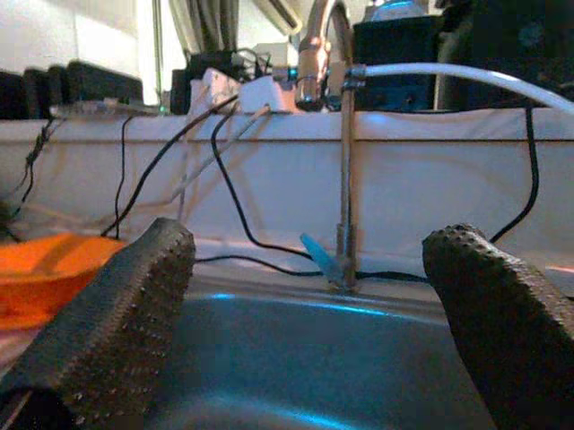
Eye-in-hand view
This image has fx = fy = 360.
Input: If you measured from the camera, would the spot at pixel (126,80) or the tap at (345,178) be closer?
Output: The tap at (345,178).
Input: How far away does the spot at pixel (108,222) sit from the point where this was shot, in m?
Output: ~0.619 metres.
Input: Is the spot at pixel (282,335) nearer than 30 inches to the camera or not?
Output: Yep.
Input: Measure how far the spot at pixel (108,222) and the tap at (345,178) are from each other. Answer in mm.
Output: ~422 millimetres.
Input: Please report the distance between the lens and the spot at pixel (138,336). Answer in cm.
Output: ~6.4 centimetres.
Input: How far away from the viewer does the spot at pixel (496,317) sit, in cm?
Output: ~7.2 centimetres.
